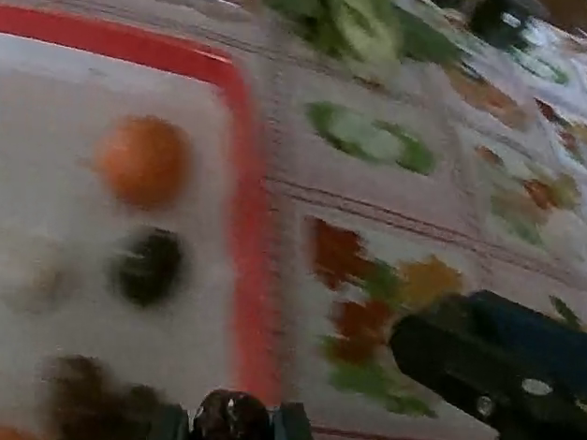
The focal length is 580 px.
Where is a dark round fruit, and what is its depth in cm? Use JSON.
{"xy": [148, 267], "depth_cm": 19.3}
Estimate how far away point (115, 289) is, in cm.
20.3
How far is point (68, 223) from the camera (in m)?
0.214
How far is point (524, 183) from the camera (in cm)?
35.1
